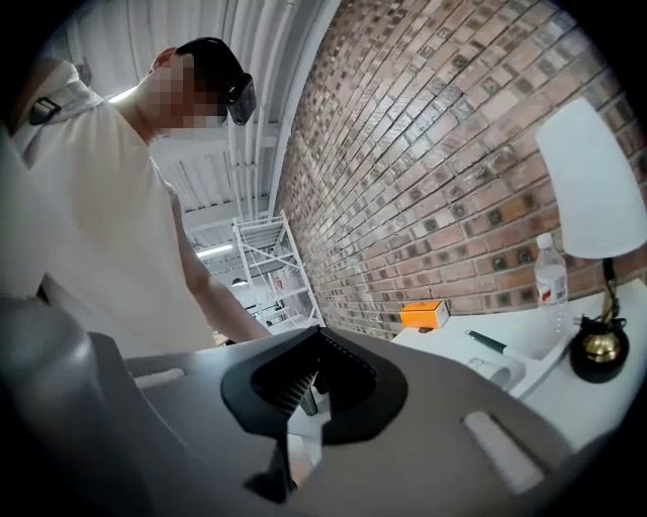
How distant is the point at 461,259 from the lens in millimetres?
405

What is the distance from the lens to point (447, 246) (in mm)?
444

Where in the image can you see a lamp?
(596,192)

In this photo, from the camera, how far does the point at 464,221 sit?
371mm
